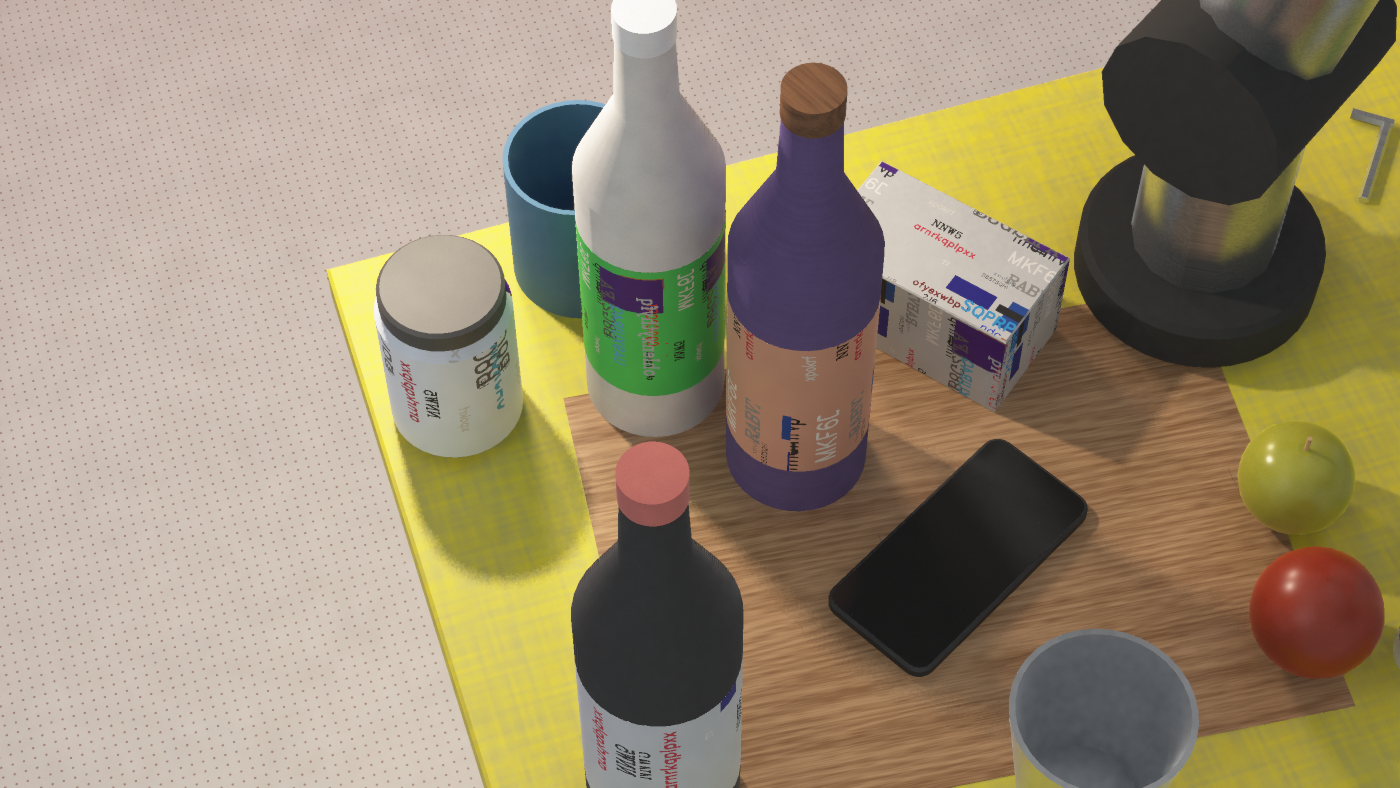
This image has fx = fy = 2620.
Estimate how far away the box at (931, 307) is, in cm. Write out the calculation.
True size: about 9.3 cm
Edges: (903, 362), (981, 212)
Apparent size = sqrt((981 - 903)^2 + (362 - 212)^2) = 169 px
Distance = focal length * true size / apparent size = 2620 * 9.3 / 169 = 144.2 cm
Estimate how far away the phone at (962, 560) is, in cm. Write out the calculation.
True size: about 6.9 cm
Edges: (913, 511), (1002, 601)
Apparent size = sqrt((1002 - 913)^2 + (601 - 511)^2) = 127 px
Distance = focal length * true size / apparent size = 2620 * 6.9 / 127 = 142.3 cm
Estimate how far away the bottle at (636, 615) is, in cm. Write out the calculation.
True size: about 7.5 cm
Edges: (571, 615), (742, 615)
Apparent size = 742 - 571 = 171 px
Distance = focal length * true size / apparent size = 2620 * 7.5 / 171 = 114.9 cm
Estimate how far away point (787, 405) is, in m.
1.31
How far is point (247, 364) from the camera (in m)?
2.40
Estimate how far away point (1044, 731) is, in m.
1.30
